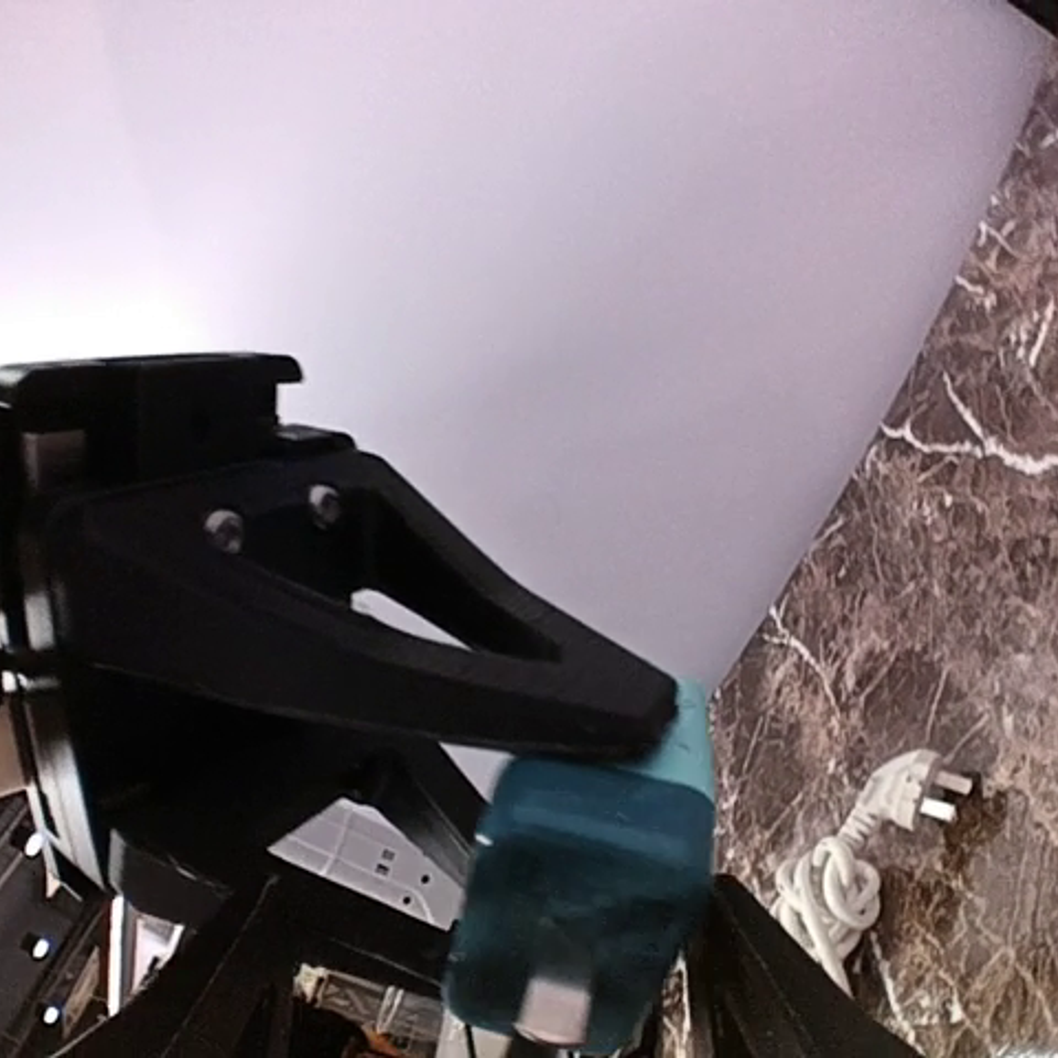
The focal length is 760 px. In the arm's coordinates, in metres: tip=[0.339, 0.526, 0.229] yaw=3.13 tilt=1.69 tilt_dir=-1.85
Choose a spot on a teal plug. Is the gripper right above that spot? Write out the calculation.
Teal plug: pixel (591, 865)
Going straight down, the gripper lands at: (493, 915)
Gap right in the picture ≈ 0.022 m
Gap up in the picture ≈ -0.017 m, ignoring height (the point only appears above the landing spot because of the viewpoint)
Picture right, in the arm's axes = (cos(yaw), sin(yaw)) = (cos(3.13), sin(3.13)) = (-1.000, 0.012)
Picture up, in the arm's axes = (-sin(yaw), cos(yaw)) = (-0.012, -1.000)
Move = gap right · picture right + gap up · picture up = 0.022 · (-1.000, 0.012) + (-0.017) · (-0.012, -1.000) = (-0.022, 0.017) m
Goal = tip + move = (0.339, 0.526) + (-0.022, 0.017) = (0.317, 0.543) m
Length of the move = √((-0.022)² + 0.017²) = 0.028 m
Lined up (within 0.02 m)? 0.028 ≥ 0.02, so no
